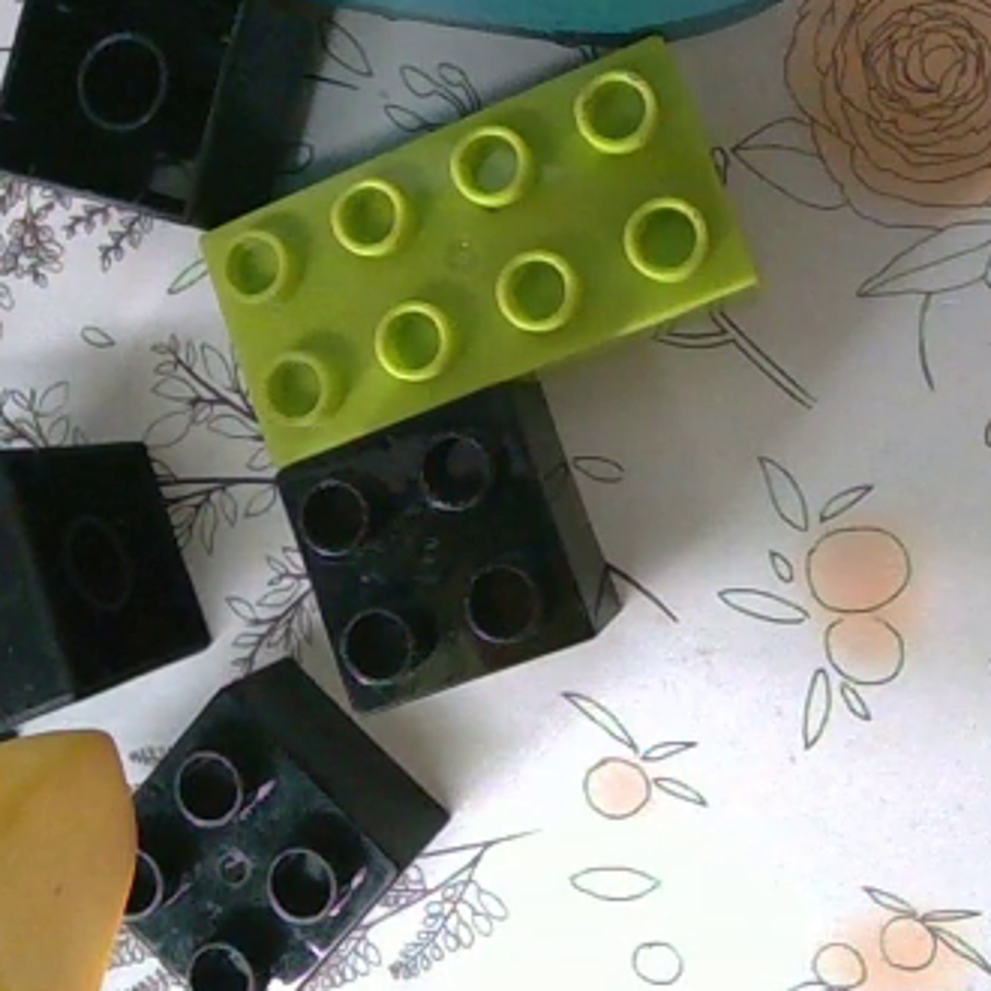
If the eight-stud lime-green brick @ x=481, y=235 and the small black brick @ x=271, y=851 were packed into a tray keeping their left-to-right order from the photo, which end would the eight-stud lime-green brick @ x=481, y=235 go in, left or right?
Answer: right
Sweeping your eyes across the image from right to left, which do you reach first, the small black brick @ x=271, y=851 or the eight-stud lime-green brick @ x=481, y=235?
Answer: the eight-stud lime-green brick
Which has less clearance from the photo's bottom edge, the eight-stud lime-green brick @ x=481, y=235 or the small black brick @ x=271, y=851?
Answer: the small black brick
